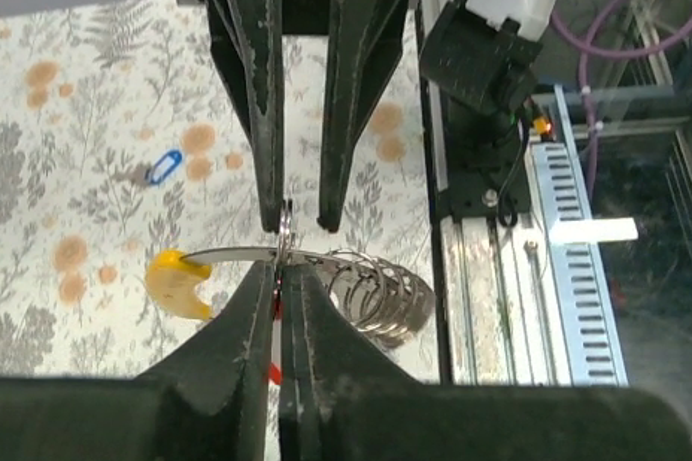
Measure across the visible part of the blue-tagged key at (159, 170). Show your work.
True size ~ 4.7 cm
Opposite edges: (147, 182), (179, 153)
Apparent size = sqrt((179 - 147)**2 + (182 - 153)**2) = 43 px
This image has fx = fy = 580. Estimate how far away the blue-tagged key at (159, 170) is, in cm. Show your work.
Depth = focal length * true size / apparent size = 580 * 4.7 / 43 = 63.4 cm
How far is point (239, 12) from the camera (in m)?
0.134
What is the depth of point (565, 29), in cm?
59.4
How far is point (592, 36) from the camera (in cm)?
59.4
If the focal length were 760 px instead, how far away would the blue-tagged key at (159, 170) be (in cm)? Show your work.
Depth = focal length * true size / apparent size = 760 * 4.7 / 43 = 83.1 cm
